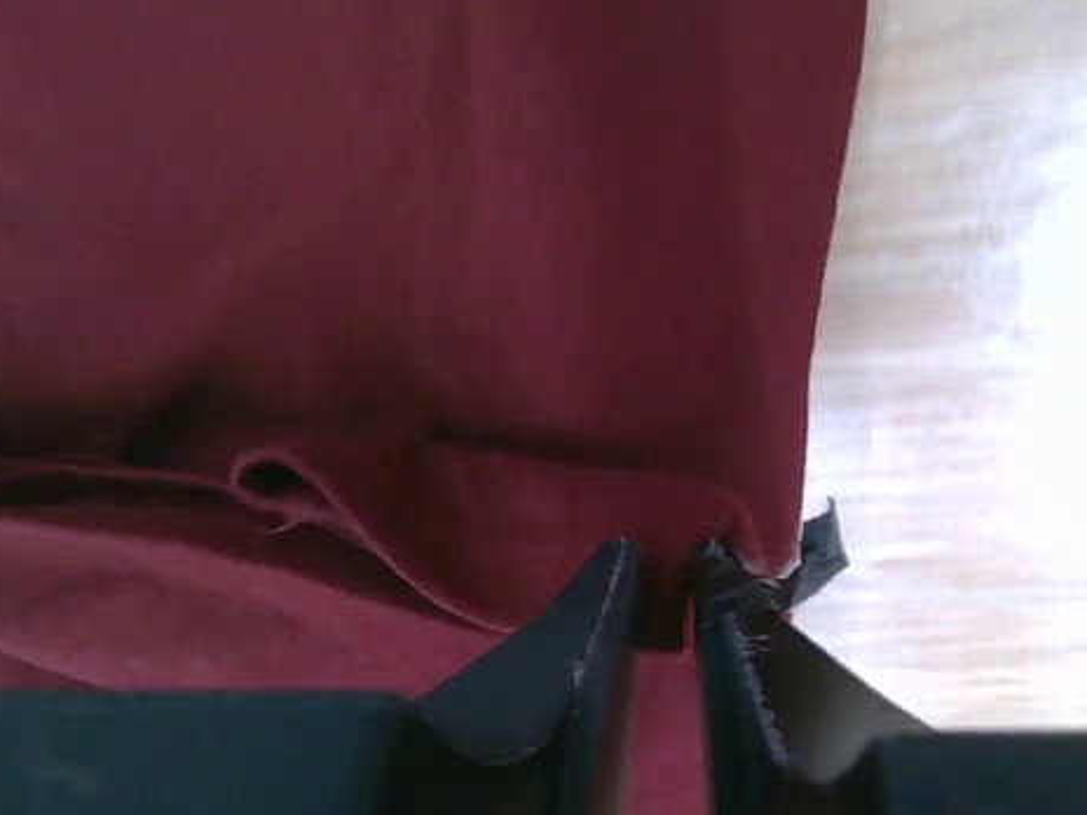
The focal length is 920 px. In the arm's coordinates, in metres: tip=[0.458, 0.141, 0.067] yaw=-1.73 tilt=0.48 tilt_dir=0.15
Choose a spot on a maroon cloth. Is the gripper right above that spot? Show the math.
Maroon cloth: at (383, 223)
Spot straight below the gripper: (677, 515)
Error right in the picture ≈ -0.061 m
Error up in the picture ≈ 0.045 m
Picture right, in the arm's axes = (cos(yaw), sin(yaw)) = (cos(-1.73), sin(-1.73)) = (-0.159, -0.987)
Picture up, in the arm's axes = (-sin(yaw), cos(yaw)) = (0.987, -0.159)
Move = error right × picture right + error up × picture up = -0.061 × (-0.159, -0.987) + 0.045 × (0.987, -0.159) = (0.054, 0.053) m
Target = tip + move = (0.458, 0.141) + (0.054, 0.053) = (0.512, 0.194) m
Distance to move = √(0.054² + 0.053²) = 0.076 m
Lined up (within 0.02 m)? 0.076 ≥ 0.02, so no
